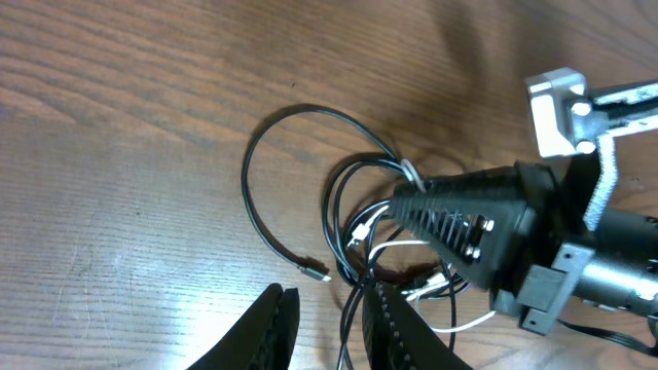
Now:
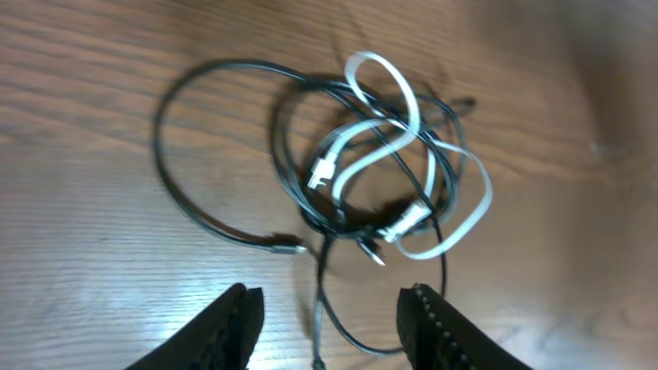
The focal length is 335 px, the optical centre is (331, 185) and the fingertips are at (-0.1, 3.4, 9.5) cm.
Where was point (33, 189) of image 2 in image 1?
[85, 163]
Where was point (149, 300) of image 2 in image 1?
[169, 272]
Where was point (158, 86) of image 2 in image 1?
[200, 86]
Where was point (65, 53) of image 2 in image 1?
[125, 53]
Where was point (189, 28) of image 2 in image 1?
[231, 37]
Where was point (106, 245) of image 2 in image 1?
[138, 218]
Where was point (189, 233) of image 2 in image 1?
[211, 217]
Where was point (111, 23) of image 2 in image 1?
[166, 29]
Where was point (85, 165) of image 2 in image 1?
[130, 148]
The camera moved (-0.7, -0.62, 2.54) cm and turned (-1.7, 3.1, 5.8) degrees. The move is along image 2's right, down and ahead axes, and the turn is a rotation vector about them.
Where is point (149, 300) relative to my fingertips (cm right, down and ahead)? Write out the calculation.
Match in image 1: (169, 272)
Lens distortion: small
Corrected for the turn = (169, 272) rotated by (1.7, -3.1, -5.8) degrees = (157, 281)
Parallax in y = 281 - 300 = -19 px
Pixels from centre = 281 - 185 = 96 px
Depth = (focal length * move down - pixels from centre * move ahead) / parallax = (335 * (-0.62) - 96 * 2.54) / (-19) = (-207.7 - 243.84) / (-19) = -451.54 / (-19) = 23.8 cm
Right of the camera ≈ -13.1 cm
Down from the camera ≈ 8.3 cm
From the fingertips = (right, down, depth) - fingertips = (-13.1, 8.3, 23.8) - (-0.1, 3.4, 9.5) = (-13.0, 4.9, 14.3) cm
Is that point where the fingertips would close? no
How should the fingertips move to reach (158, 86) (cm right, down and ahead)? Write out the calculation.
Match in image 1: (200, 86)
Lens distortion: small
Corrected for the turn = (200, 86) rotated by (1.7, -3.1, -5.8) degrees = (167, 88)
Parallax in x = 167 - 158 = 9 px, too small to triangulate
Estimated depth ≈ 22.4 cm
Right of the camera = (x - centre x) * depth / focal length = (158 - 331) * 22.4 / 335 = -11.6 cm
Down from the camera = (y - centre y) * depth / focal length = (86 - 185) * 22.4 / 335 = -6.6 cm
From the fingertips = (right, down, depth) - fingertips = (-11.6, -6.6, 22.4) - (-0.1, 3.4, 9.5) = (-11.5, -10.0, 12.9) cm
Is that point where the fingertips would close? no
